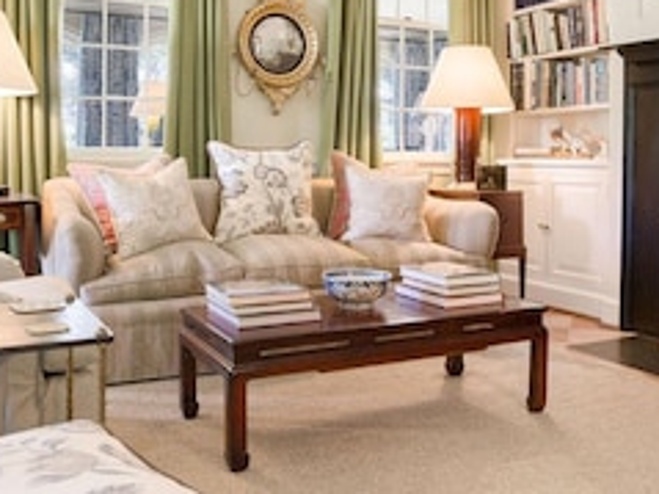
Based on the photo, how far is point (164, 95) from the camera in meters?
4.24

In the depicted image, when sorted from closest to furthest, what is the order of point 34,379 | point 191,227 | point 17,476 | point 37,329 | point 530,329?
point 17,476, point 37,329, point 34,379, point 530,329, point 191,227

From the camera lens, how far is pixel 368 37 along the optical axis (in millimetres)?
4685

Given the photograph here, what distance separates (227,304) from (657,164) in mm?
2440

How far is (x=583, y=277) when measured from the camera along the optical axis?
14.8 feet

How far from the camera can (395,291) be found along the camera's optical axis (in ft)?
9.74

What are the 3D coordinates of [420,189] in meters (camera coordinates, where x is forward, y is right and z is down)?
(3.95, 0.47, -0.31)

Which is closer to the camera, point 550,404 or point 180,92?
point 550,404

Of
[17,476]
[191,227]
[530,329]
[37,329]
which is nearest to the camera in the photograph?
[17,476]

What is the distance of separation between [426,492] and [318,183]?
90.8 inches

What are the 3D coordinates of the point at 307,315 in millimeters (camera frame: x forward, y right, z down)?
(2489, -64, 203)

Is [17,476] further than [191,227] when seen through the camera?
No

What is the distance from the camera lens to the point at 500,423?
2.69 metres

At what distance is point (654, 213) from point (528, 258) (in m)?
1.12

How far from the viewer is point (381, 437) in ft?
8.47

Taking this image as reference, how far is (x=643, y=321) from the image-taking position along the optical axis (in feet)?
12.9

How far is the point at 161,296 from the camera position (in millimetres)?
3245

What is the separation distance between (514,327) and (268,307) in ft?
2.81

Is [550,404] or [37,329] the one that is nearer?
[37,329]

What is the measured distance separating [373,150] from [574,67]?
1322 mm

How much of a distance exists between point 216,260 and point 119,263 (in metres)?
0.39

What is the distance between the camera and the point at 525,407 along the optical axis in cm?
285

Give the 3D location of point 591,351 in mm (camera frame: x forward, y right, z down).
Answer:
(3655, 1216, 468)
